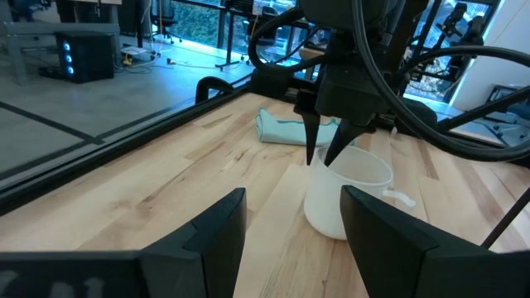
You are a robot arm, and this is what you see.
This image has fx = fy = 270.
**Looking down the gripper's axis, how far ahead of the tips is the cloth seen at <280, 132> (inches)? Just the number.**
16.5

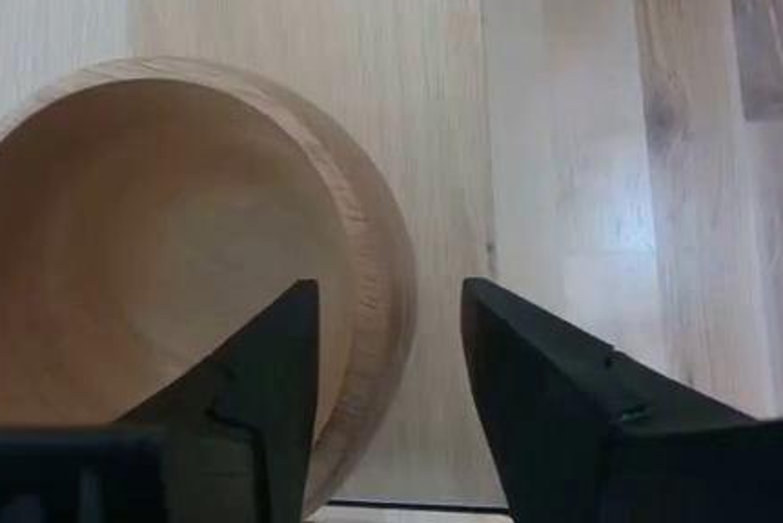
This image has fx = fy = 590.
**Looking down the gripper's axis, how far ahead of the tips is the wooden cup seen at <168, 192> (inches)? Just the number.**
1.6

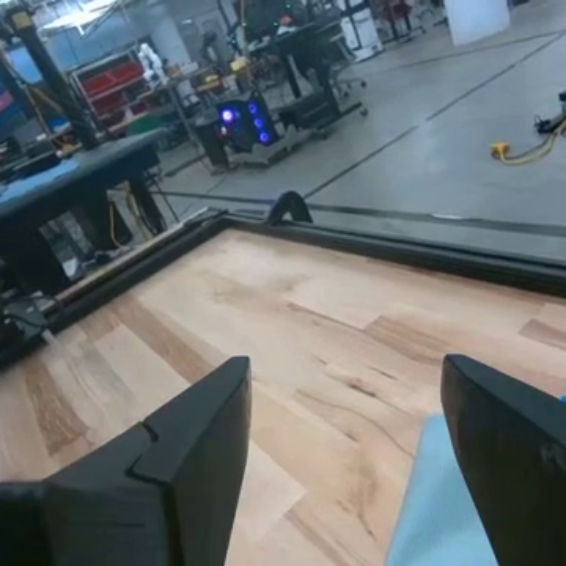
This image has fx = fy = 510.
**Looking down the gripper's axis, how far ahead of the tips is the cloth seen at <441, 536> (inches)? Just the number.**
3.5

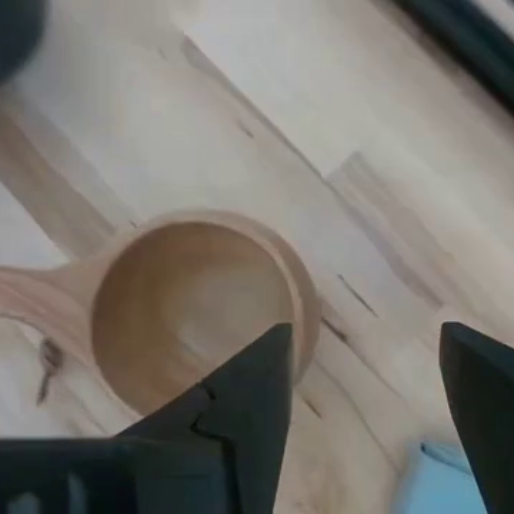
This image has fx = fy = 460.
**Looking down the gripper's axis, how far ahead of the tips is the handle seen at <30, 297> (inches)? Just the number.**
2.8

